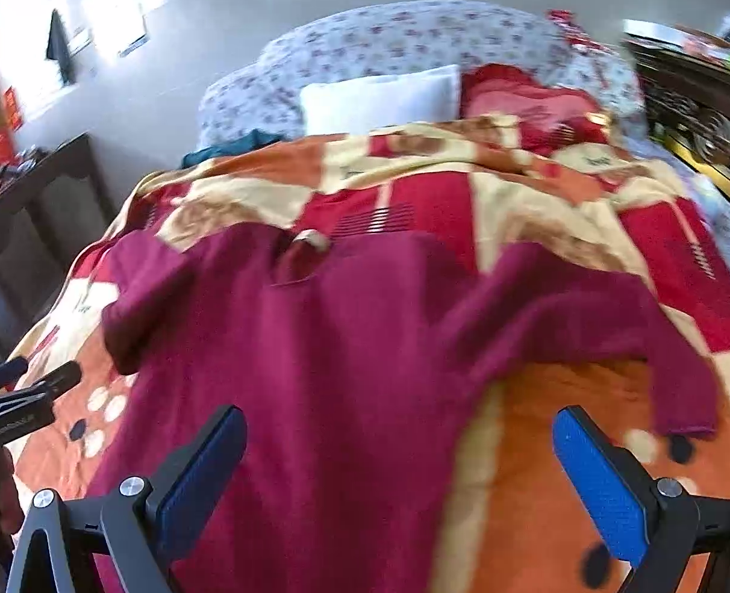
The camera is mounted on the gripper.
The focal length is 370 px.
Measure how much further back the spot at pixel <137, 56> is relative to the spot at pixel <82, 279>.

Estimated 58.0 cm.

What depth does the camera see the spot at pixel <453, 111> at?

I'd say 80.6 cm.

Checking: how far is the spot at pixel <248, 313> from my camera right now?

Roughly 36.1 cm.

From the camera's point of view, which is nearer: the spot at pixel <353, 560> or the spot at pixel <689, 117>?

Going with the spot at pixel <353, 560>.

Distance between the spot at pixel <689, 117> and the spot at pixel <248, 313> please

About 122.8 cm.

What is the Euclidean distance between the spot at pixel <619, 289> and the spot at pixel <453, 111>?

approx 67.2 cm

